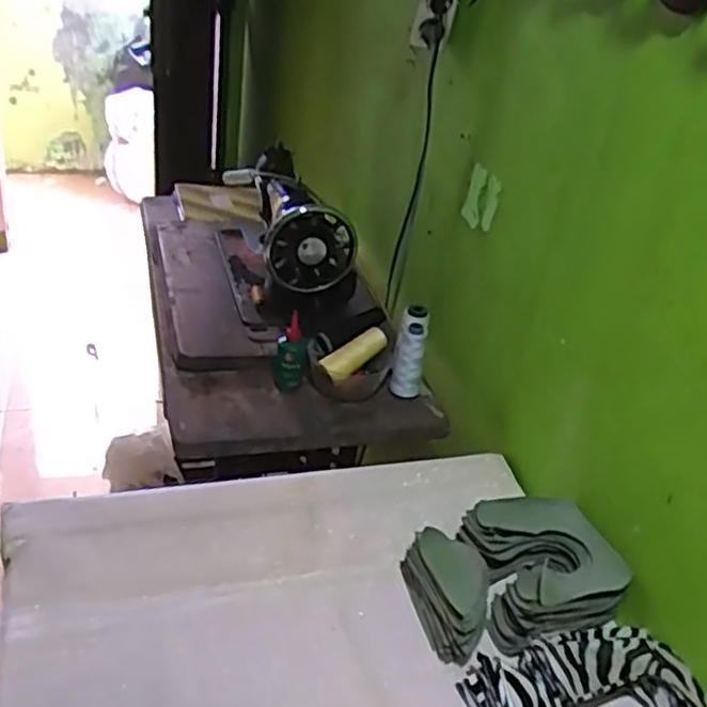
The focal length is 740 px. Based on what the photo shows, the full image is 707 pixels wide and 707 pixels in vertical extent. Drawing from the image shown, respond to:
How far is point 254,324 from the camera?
1.201 m

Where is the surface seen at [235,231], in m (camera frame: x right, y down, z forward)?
(-0.247, -0.256, 1.543)

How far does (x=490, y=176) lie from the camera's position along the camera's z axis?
1038 mm

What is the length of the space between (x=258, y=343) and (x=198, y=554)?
0.435 meters

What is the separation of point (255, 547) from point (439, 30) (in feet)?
2.608

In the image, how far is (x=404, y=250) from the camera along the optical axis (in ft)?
4.264

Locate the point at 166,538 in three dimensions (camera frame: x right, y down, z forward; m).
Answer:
(-0.207, 0.205, 0.814)

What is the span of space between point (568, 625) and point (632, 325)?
12.58 inches

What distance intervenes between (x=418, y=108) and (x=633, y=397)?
0.882m

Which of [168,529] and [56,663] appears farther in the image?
[168,529]

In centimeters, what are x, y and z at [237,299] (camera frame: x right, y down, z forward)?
(-20.2, -9.4, 128.4)

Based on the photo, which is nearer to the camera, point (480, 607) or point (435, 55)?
point (480, 607)

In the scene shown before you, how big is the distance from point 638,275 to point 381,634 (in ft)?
1.531

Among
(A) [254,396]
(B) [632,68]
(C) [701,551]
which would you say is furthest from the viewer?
(A) [254,396]

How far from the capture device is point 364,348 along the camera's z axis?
108.7 cm

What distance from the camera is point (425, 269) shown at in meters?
1.277

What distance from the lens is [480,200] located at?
3.508 feet

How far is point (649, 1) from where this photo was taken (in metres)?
0.714

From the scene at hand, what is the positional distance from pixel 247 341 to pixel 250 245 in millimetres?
325

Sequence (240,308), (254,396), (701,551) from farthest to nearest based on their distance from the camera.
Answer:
(240,308)
(254,396)
(701,551)

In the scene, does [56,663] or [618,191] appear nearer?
[56,663]

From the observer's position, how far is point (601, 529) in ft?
2.671

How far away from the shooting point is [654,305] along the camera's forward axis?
2.521 feet
